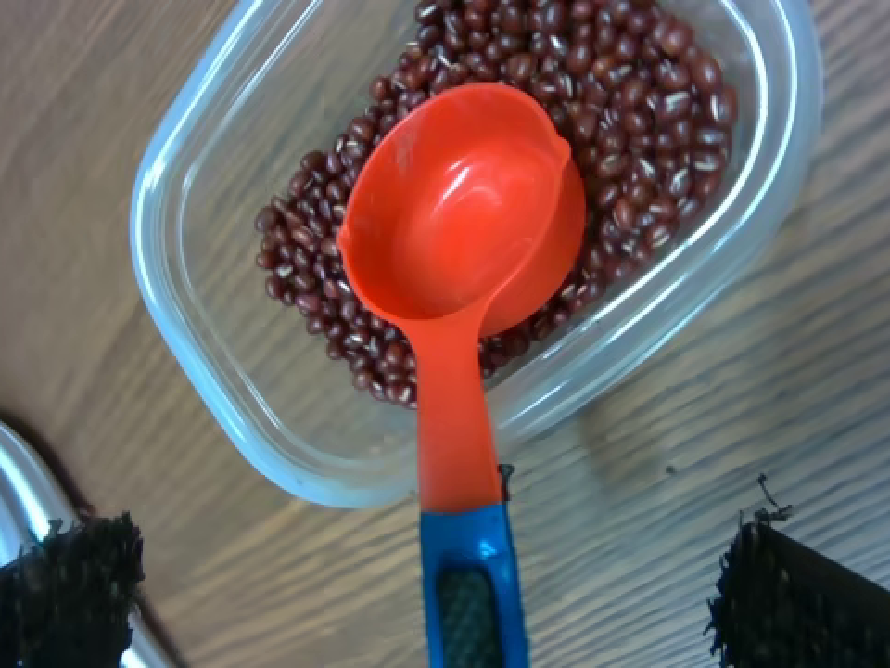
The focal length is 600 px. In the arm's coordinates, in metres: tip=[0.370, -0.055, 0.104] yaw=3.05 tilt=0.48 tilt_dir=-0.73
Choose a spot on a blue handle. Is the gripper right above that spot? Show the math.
Blue handle: at (470, 557)
Where the gripper would land: (491, 487)
Offset right in the picture ≈ -0.003 m
Offset up in the picture ≈ -0.013 m
Picture right, in the arm's axes = (cos(yaw), sin(yaw)) = (cos(3.05), sin(3.05)) = (-0.996, 0.091)
Picture up, in the arm's axes = (-sin(yaw), cos(yaw)) = (-0.091, -0.996)
Move = offset right · picture right + offset up · picture up = -0.003 · (-0.996, 0.091) + (-0.013) · (-0.091, -0.996) = (0.004, 0.013) m
Goal = tip + move = (0.370, -0.055) + (0.004, 0.013) = (0.374, -0.042) m
Distance to move = √(0.004² + 0.013²) = 0.014 m
Lined up (within 0.02 m)? 0.014 < 0.02, so yes
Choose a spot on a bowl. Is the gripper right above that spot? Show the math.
Bowl: at (288, 438)
Where the gripper would land: (491, 487)
Offset right in the picture ≈ -0.063 m
Offset up in the picture ≈ -0.005 m (measured parallel to the ground, though from here the point appears above the landing spot)
Picture right, in the arm's axes = (cos(yaw), sin(yaw)) = (cos(3.05), sin(3.05)) = (-0.996, 0.091)
Picture up, in the arm's axes = (-sin(yaw), cos(yaw)) = (-0.091, -0.996)
Move = offset right · picture right + offset up · picture up = -0.063 · (-0.996, 0.091) + (-0.005) · (-0.091, -0.996) = (0.063, -0.001) m
Goal = tip + move = (0.370, -0.055) + (0.063, -0.001) = (0.433, -0.056) m
Distance to move = √(0.063² + (-0.001)²) = 0.063 m
Lined up (within 0.02 m)? 0.063 ≥ 0.02, so no
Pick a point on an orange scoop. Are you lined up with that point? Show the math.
Orange scoop: at (462, 232)
Where the gripper would land: (491, 487)
Offset right in the picture ≈ -0.025 m
Offset up in the picture ≈ 0.050 m
Picture right, in the arm's axes = (cos(yaw), sin(yaw)) = (cos(3.05), sin(3.05)) = (-0.996, 0.091)
Picture up, in the arm's axes = (-sin(yaw), cos(yaw)) = (-0.091, -0.996)
Move = offset right · picture right + offset up · picture up = -0.025 · (-0.996, 0.091) + 0.050 · (-0.091, -0.996) = (0.020, -0.052) m
Goal = tip + move = (0.370, -0.055) + (0.020, -0.052) = (0.390, -0.107) m
Distance to move = √(0.020² + (-0.052)²) = 0.056 m
Lined up (within 0.02 m)? 0.056 ≥ 0.02, so no
